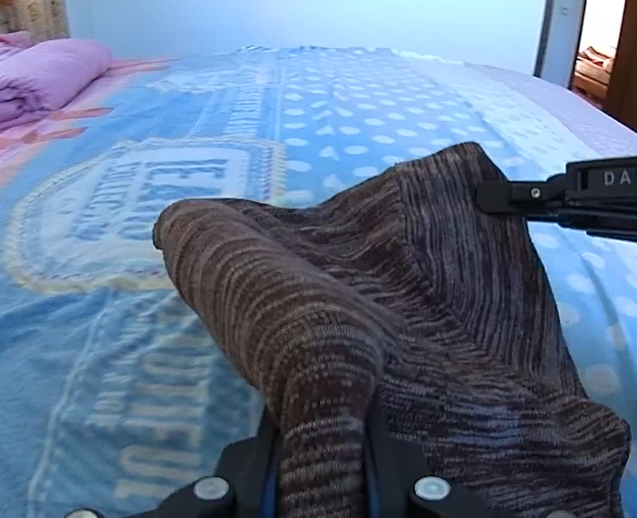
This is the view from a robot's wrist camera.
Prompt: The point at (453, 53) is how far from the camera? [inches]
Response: Roughly 83 inches

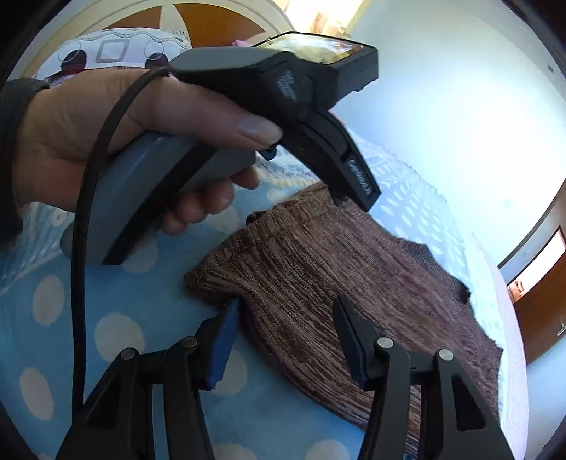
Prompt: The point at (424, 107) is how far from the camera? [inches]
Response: Roughly 56 inches

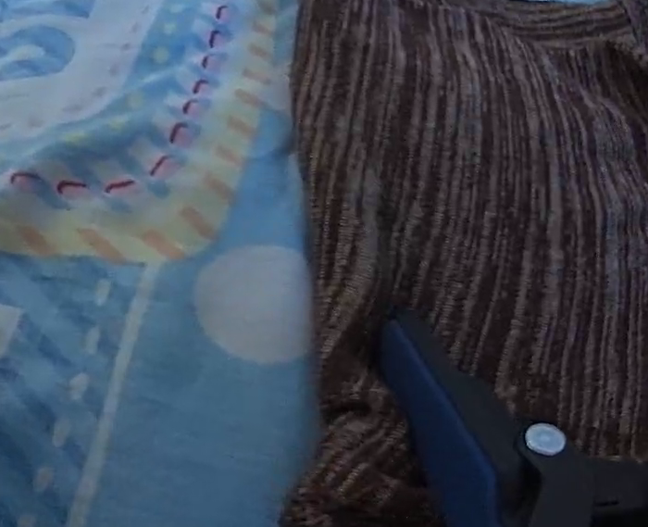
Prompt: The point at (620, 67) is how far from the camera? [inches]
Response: Roughly 7 inches

